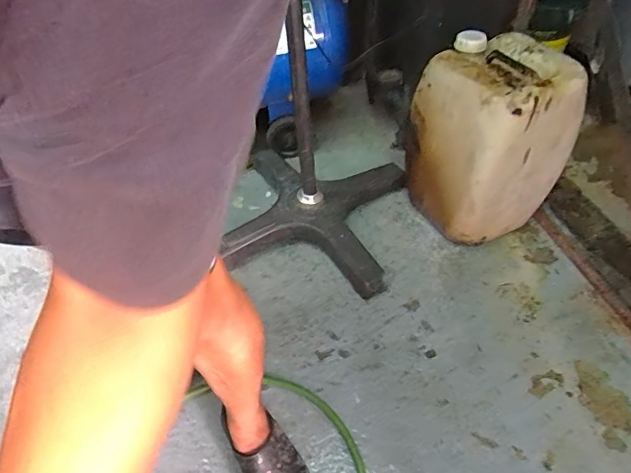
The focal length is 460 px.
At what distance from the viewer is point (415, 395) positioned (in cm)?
97.3

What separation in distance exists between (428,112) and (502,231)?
381mm

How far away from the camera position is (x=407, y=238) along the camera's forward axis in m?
1.27

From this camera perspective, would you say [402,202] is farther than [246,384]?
Yes

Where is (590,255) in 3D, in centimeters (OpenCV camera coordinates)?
(70.7, 5.0, 120.4)

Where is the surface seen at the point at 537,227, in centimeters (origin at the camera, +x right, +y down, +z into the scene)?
(59.6, -2.3, 125.3)

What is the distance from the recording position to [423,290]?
1141mm

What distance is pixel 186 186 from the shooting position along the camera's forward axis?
0.630 ft

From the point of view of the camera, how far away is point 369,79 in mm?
1785

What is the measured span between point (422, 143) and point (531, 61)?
0.988 ft

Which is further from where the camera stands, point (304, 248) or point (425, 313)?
point (304, 248)

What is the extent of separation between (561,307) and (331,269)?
551 millimetres

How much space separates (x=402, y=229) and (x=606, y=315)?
520 millimetres

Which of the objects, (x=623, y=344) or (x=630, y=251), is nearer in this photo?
(x=623, y=344)

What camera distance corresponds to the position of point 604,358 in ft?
3.39

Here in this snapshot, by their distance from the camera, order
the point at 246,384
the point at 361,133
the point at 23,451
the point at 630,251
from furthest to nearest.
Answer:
the point at 361,133
the point at 630,251
the point at 246,384
the point at 23,451

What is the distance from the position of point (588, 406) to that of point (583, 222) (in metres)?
0.52

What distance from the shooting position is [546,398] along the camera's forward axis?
0.97 meters

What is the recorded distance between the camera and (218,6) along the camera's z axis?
0.508ft

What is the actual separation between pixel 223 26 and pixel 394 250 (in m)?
1.10

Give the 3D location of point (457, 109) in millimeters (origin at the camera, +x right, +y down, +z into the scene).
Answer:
(316, -283, 1034)

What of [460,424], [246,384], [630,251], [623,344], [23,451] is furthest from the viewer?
[630,251]

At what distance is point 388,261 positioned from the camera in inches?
47.46
